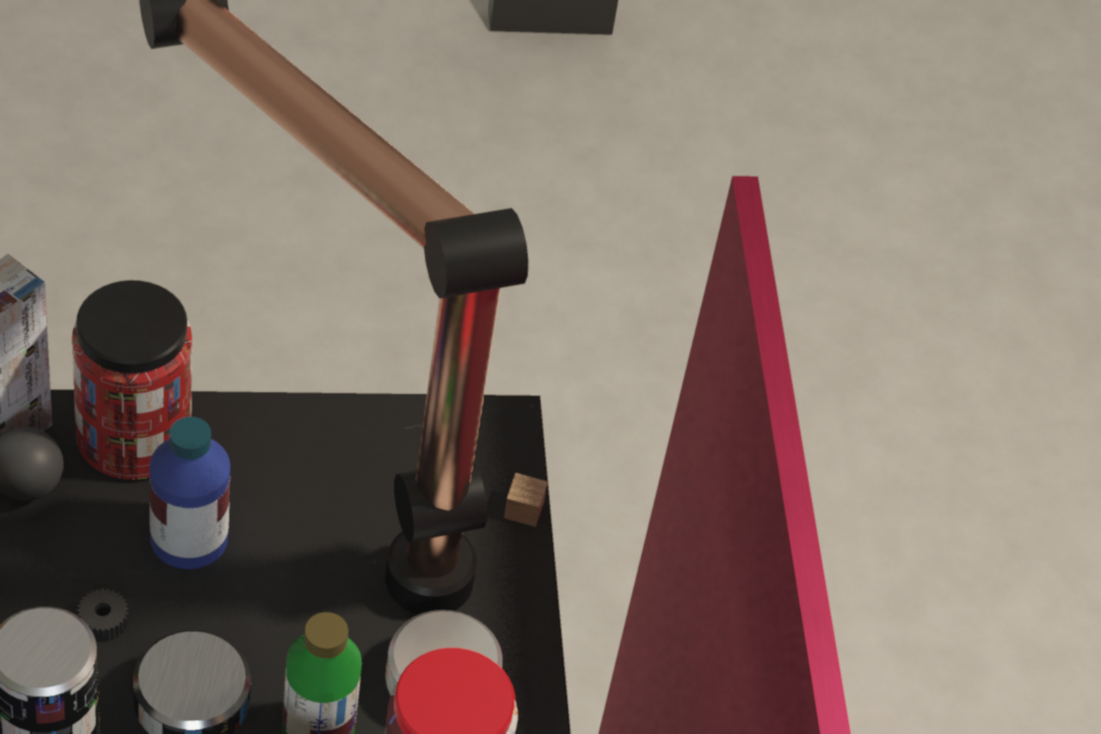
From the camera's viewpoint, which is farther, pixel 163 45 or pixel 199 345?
pixel 199 345

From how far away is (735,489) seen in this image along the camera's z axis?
1.976 m

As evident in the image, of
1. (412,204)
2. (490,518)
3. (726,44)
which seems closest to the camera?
(412,204)

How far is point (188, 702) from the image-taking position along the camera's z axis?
1.914 m

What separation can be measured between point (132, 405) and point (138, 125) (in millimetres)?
1364

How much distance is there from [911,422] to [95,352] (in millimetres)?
1405

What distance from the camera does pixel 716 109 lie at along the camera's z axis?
3439mm

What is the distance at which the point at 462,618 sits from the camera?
198.7cm

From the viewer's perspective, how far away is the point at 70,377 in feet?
9.990

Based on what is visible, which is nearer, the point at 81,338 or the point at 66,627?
the point at 66,627

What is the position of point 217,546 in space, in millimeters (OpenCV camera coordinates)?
(-254, 137, 2024)

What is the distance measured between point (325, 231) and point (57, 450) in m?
1.224

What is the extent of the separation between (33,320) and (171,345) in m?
0.106

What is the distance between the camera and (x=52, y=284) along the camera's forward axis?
10.269 feet

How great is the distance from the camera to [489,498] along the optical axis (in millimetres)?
2103

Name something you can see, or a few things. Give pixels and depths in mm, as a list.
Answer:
- jar (129, 375): 1976 mm
- gear (107, 607): 1987 mm

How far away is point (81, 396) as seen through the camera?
201.8cm

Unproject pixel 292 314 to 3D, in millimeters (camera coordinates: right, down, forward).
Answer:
(-305, -63, 3142)
